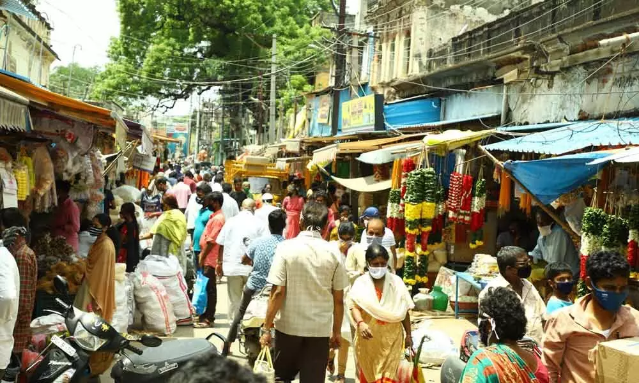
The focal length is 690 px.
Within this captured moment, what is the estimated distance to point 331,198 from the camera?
14.8 metres

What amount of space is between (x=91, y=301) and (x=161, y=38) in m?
30.6

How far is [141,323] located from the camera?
8.74 meters

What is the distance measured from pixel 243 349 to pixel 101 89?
99.1ft

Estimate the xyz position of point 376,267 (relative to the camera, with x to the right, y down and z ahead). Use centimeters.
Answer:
(47, 63, 571)

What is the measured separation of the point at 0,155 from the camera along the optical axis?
6.77 metres

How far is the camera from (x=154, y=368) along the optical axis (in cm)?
471

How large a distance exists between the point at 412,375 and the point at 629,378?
242 cm

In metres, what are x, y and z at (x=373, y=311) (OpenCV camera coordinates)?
(0.44, 0.98, 5.64)

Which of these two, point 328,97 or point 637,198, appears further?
point 328,97

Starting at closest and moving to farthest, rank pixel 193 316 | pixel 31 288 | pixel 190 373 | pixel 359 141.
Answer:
pixel 190 373 < pixel 31 288 < pixel 193 316 < pixel 359 141

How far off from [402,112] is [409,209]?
27.6 feet

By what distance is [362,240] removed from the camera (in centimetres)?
805

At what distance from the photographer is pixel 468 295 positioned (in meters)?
10.7

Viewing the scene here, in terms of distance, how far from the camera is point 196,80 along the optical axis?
37.6 m

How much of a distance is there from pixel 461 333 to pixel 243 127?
3637 centimetres

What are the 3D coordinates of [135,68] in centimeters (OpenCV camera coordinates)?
(-974, -650, 3662)

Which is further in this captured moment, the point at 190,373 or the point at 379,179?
the point at 379,179

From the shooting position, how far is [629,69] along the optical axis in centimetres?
995

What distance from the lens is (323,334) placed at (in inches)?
210

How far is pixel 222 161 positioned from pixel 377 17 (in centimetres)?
2971

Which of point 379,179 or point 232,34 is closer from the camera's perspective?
point 379,179

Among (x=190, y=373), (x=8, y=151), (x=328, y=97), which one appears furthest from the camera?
(x=328, y=97)
